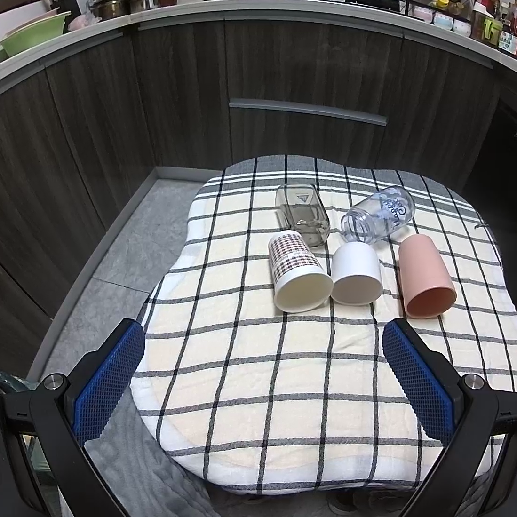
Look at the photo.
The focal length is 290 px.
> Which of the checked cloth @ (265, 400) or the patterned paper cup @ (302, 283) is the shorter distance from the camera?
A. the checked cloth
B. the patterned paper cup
A.
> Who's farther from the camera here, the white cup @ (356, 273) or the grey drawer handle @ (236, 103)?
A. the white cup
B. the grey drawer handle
B.
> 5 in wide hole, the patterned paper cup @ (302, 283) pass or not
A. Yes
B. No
A.
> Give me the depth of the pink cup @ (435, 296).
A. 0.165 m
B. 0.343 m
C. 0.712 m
B.
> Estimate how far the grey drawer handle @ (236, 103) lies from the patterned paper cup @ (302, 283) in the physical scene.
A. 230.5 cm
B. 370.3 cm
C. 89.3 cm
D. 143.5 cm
C.
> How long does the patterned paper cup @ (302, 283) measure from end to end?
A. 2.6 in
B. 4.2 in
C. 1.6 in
B.
